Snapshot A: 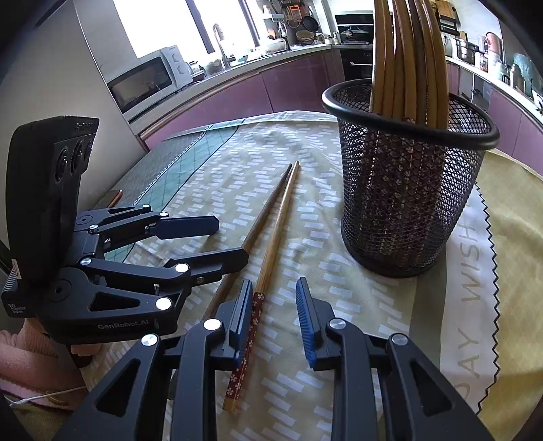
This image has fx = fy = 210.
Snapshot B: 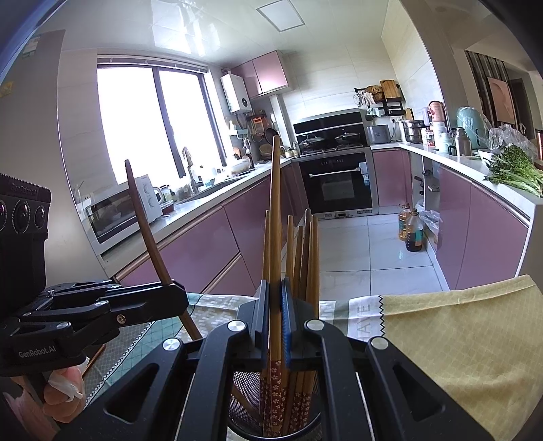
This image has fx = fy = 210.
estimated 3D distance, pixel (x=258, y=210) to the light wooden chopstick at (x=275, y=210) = 55.6 inches
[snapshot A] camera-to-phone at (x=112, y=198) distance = 12.0 inches
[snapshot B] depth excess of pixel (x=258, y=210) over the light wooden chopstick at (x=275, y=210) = 55.0 inches
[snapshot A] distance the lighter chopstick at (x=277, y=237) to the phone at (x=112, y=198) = 13.7 inches
